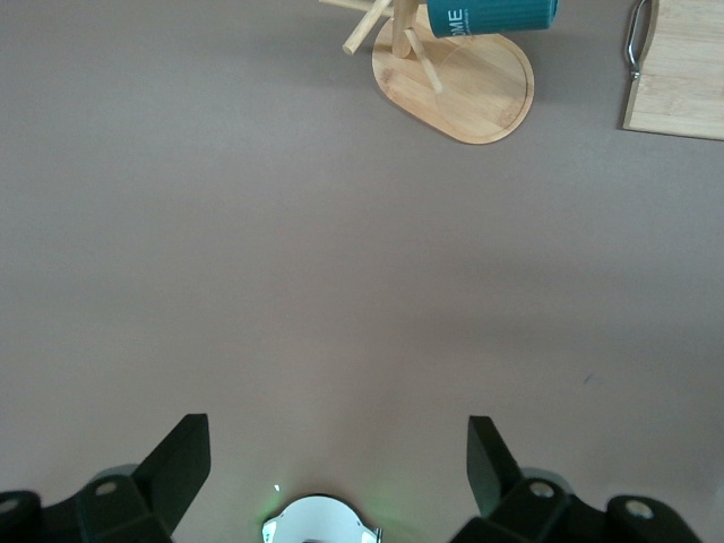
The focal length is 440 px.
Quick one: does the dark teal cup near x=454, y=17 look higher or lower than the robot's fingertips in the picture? Higher
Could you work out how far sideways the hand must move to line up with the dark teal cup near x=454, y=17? Right: 0.084 m
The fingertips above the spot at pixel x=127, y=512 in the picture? Yes
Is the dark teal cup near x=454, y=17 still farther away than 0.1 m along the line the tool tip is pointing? Yes
